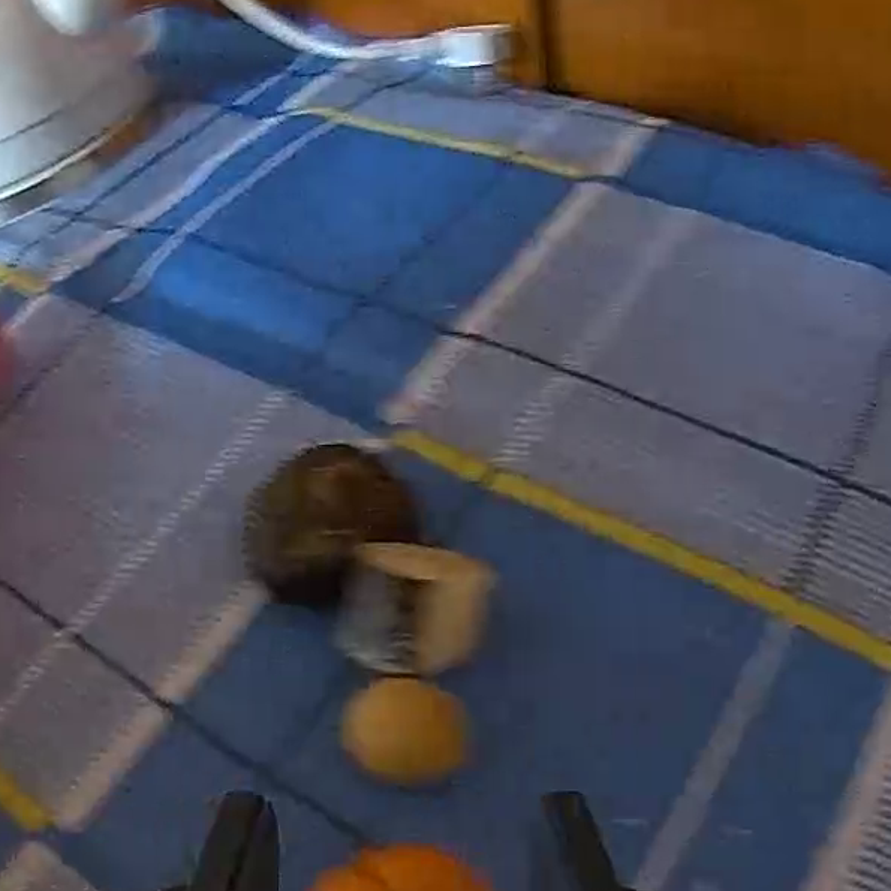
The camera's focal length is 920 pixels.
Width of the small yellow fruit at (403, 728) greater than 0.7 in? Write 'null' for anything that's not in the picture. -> yes
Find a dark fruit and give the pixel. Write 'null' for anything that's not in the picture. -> (328, 523)
